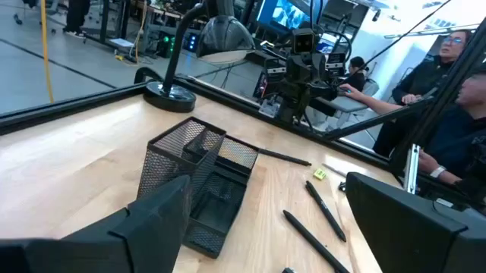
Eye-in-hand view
In image coordinates, must the black pen seen at (309, 186) move up or down to reach the black desk lamp seen at (226, 44)?
Answer: up
The gripper stays where it is. In which sideways direction in the picture should the black desk lamp seen at (226, 44) be moved to line up with it?
Answer: right
Seen in the photo, is the black desk lamp seen at (226, 44) positioned left or right of the black pen seen at (309, 186)?
Answer: left
